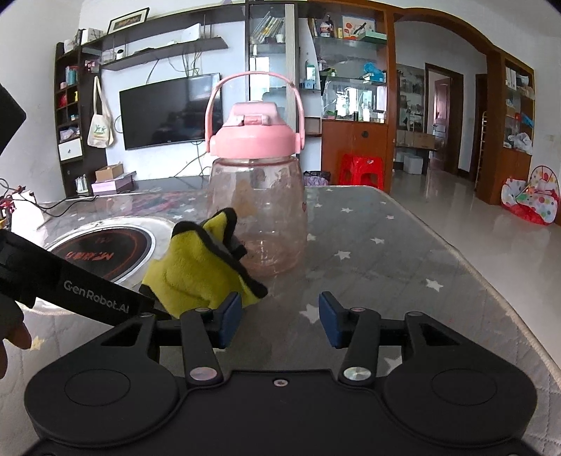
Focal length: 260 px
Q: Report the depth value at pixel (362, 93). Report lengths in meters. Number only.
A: 2.323
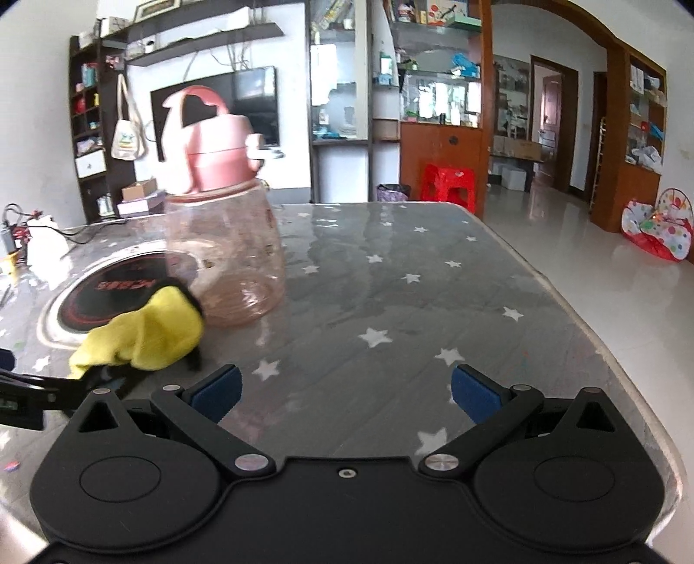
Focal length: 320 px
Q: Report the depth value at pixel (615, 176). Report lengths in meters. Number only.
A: 2.433
